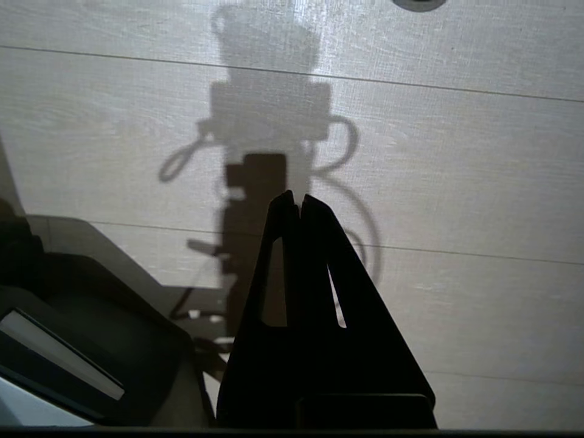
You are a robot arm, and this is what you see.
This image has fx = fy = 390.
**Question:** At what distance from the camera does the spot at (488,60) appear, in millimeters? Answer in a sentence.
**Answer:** That's 429 millimeters.

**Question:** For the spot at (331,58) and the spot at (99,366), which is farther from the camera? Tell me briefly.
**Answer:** The spot at (331,58).

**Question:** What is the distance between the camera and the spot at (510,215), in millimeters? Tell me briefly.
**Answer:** Maybe 499 millimeters.

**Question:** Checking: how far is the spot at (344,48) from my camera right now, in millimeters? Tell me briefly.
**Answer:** About 416 millimeters.

